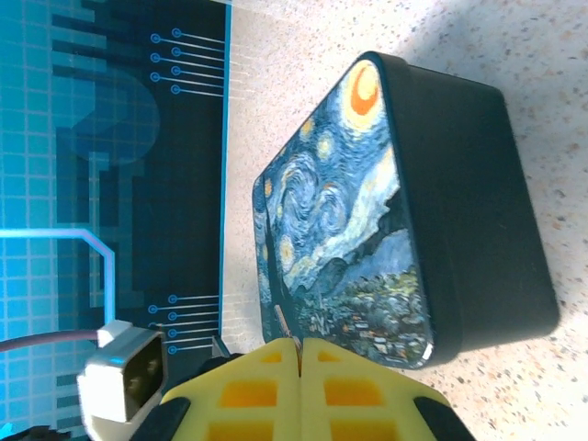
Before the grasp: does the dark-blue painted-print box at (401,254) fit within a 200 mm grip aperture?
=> Yes.
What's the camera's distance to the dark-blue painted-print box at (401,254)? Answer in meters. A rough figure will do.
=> Roughly 0.13 m.
